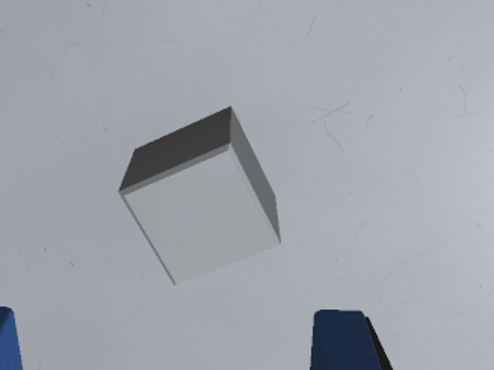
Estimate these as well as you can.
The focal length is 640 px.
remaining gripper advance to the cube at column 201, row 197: 9.2 cm
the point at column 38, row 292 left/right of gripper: left
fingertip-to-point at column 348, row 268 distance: 15.5 cm
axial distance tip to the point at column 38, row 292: 13.1 cm
